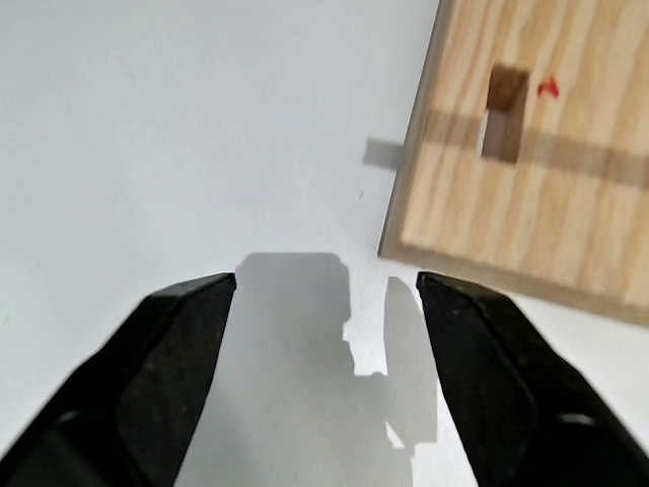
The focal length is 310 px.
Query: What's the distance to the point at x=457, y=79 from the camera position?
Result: About 4.4 in.
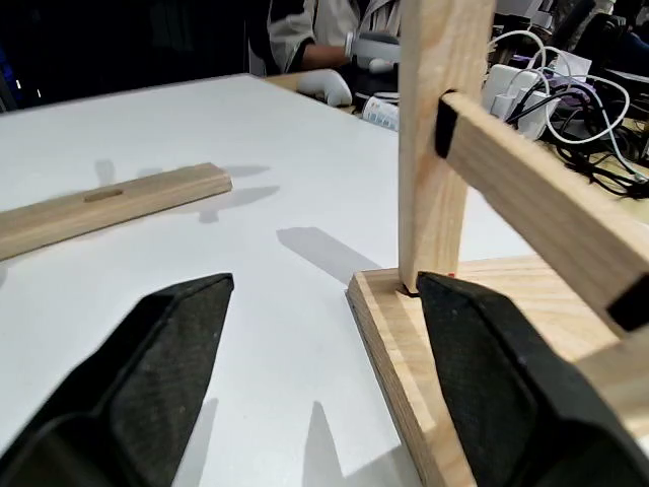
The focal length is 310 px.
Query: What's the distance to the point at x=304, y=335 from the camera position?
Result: About 7.9 in.
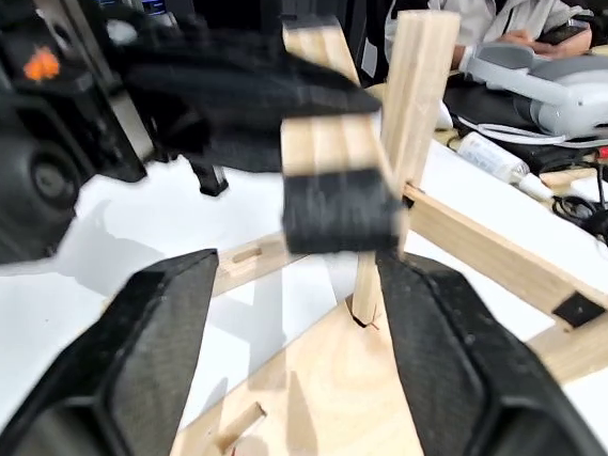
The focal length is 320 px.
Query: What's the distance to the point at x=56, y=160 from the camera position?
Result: About 3.7 in.
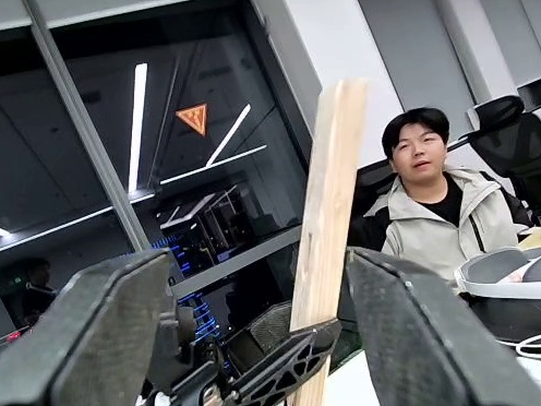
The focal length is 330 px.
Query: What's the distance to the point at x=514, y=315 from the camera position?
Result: About 23.5 in.
